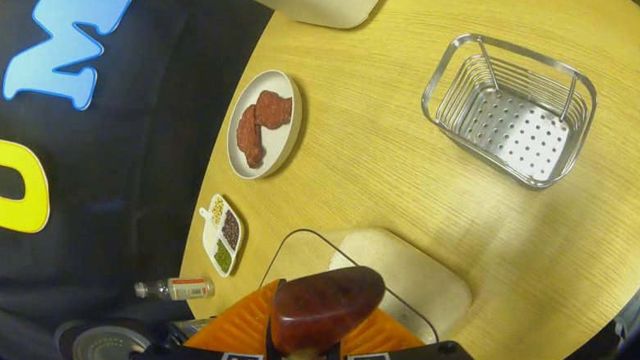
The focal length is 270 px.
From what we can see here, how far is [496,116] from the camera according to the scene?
0.628 ft

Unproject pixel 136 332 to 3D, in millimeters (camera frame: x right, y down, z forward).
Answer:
(-386, 381, 370)

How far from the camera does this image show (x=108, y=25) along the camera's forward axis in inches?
14.52

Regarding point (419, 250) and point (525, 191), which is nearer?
point (525, 191)

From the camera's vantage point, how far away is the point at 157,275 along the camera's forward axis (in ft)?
2.400

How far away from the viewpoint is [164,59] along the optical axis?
1.667 ft

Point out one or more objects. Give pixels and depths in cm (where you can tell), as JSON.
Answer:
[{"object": "small bottle", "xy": [178, 288], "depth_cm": 50.3}, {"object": "cooker lid", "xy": [104, 353]}, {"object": "wooden spoon", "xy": [322, 306], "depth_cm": 7.1}, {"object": "wooden table", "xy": [516, 242], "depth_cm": 17.4}, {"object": "wire chopstick holder", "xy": [512, 108]}]

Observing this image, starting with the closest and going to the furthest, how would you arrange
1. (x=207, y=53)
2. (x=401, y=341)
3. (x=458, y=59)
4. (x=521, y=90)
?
(x=401, y=341) → (x=521, y=90) → (x=458, y=59) → (x=207, y=53)

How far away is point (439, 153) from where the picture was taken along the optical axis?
237mm

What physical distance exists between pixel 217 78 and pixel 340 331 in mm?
710

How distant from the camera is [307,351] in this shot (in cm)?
7.7

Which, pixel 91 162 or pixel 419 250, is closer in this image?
pixel 419 250

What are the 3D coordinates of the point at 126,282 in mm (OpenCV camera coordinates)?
(-656, 410, 662)

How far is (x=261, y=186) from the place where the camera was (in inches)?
17.70

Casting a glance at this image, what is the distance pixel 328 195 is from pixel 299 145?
0.103 metres

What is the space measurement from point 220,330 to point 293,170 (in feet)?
1.050

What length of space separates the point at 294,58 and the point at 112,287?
3.205 feet

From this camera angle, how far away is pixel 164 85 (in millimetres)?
539
